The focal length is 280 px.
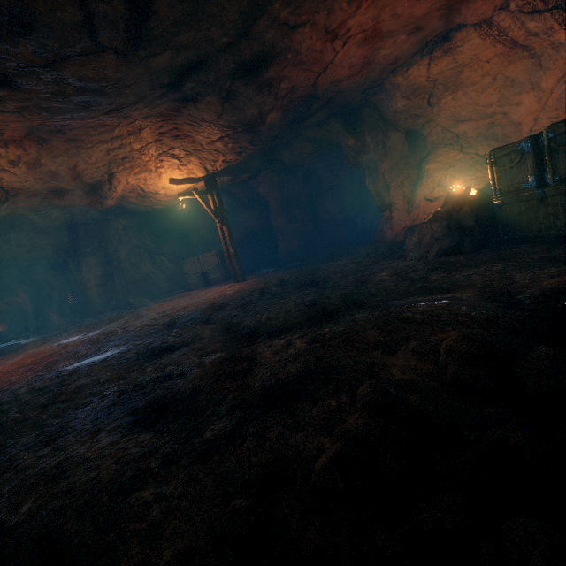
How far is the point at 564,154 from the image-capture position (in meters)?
4.35

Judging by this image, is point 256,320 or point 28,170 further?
point 28,170

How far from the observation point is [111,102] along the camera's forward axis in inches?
234

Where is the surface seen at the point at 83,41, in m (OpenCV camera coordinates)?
(-2.72, -3.30, 3.86)

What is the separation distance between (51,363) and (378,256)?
8738 mm

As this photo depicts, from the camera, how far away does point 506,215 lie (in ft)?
18.3

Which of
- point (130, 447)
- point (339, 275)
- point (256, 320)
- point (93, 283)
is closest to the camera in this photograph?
point (130, 447)

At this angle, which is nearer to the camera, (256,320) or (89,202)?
(256,320)

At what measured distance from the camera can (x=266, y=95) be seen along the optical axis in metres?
6.94

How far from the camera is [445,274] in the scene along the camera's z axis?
4.58 metres

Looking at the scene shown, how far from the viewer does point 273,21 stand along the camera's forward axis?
500 centimetres

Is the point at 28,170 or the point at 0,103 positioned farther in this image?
the point at 28,170

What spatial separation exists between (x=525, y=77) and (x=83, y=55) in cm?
988

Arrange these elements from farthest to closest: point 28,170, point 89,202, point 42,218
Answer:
point 42,218, point 89,202, point 28,170

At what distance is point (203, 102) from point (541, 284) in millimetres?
7453

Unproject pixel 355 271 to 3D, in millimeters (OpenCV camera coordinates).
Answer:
(1855, -285, 7285)

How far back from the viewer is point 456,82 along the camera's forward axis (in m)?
8.02

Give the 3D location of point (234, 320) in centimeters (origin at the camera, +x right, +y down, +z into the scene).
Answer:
(-93, 73, 549)

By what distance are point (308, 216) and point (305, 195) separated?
1.33m

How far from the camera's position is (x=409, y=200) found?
10.5m

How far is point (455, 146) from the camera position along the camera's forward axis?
361 inches

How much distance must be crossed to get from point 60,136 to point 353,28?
757 cm

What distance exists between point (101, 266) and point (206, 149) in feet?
36.8
